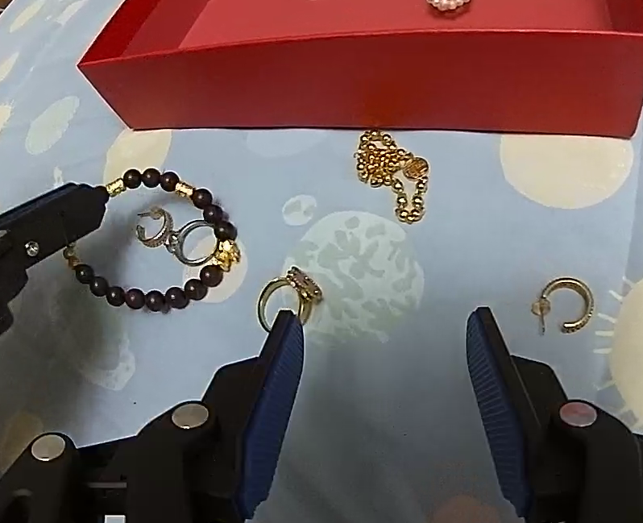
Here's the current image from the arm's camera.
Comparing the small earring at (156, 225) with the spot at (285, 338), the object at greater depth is the small earring at (156, 225).
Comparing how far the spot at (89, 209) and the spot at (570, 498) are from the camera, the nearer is the spot at (570, 498).
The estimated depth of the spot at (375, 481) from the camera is 13.8 cm.
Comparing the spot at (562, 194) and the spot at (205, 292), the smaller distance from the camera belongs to the spot at (562, 194).
